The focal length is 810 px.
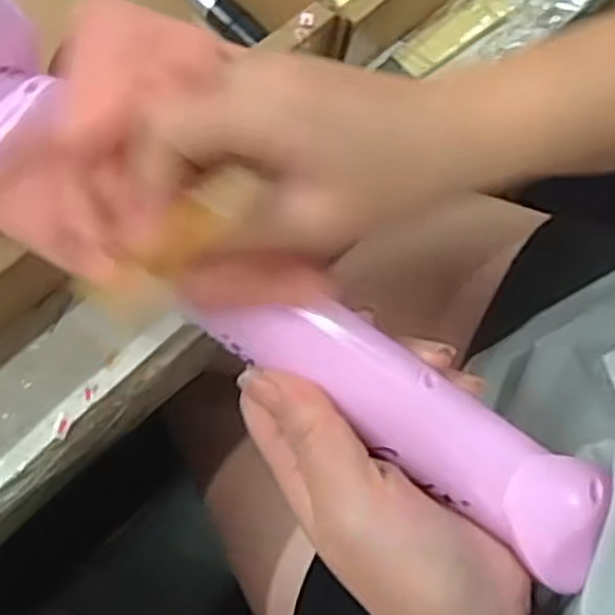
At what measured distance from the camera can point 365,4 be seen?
0.349 m

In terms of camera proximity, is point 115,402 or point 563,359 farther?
point 563,359

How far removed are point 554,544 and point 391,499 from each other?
0.204 feet

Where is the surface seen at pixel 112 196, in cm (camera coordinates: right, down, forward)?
(-6.2, -3.6, 24.9)

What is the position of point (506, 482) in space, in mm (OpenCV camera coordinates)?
(67, 59, 291)

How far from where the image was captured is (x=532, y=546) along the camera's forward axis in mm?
292

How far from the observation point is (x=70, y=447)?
0.338m

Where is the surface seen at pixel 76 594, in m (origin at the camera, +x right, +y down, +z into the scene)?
(-0.250, 0.308, 0.864)

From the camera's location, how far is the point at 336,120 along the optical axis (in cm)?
24.6

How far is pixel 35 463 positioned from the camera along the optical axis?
1.090 feet

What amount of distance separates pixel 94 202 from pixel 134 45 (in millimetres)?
53

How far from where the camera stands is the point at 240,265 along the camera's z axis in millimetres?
264

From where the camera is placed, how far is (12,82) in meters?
0.271

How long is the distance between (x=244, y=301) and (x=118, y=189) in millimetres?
57

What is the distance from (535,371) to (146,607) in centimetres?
63.5

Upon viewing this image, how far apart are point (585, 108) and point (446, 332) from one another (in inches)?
8.03

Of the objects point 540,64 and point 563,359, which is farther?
point 563,359

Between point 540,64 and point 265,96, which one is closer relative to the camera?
point 265,96

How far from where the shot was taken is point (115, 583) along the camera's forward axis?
88.1 cm

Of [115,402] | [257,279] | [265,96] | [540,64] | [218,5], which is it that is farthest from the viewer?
[218,5]

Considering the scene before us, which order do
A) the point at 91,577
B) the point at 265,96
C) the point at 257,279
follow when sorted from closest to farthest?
the point at 265,96, the point at 257,279, the point at 91,577

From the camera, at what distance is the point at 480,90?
0.920 feet

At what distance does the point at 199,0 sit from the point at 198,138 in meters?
0.182
